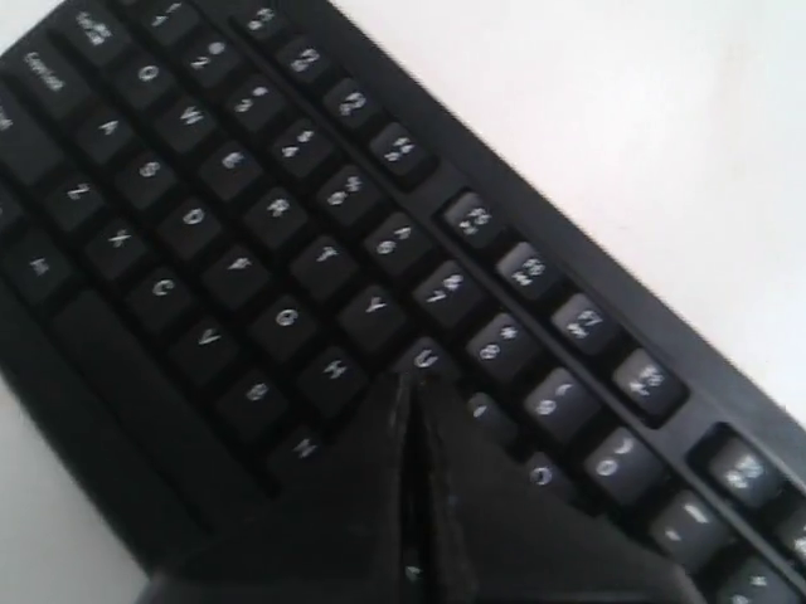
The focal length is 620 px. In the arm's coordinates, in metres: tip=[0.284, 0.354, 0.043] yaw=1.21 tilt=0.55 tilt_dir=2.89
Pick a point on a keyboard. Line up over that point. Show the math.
Keyboard: pixel (249, 223)
Going straight down, the gripper lands at: (414, 438)
Offset right in the image ≈ -0.046 m
Offset up in the image ≈ 0.056 m
Image right, in the arm's axes = (cos(yaw), sin(yaw)) = (cos(1.21), sin(1.21)) = (0.353, 0.936)
Image up, in the arm's axes = (-sin(yaw), cos(yaw)) = (-0.936, 0.353)
Move = offset right · image right + offset up · image up = -0.046 · (0.353, 0.936) + 0.056 · (-0.936, 0.353) = (-0.069, -0.023) m
Target = tip + move = (0.284, 0.354) + (-0.069, -0.023) = (0.215, 0.331) m
Distance to move = √((-0.069)² + (-0.023)²) = 0.073 m
Already lined up (within 0.02 m)? 0.073 ≥ 0.02, so no
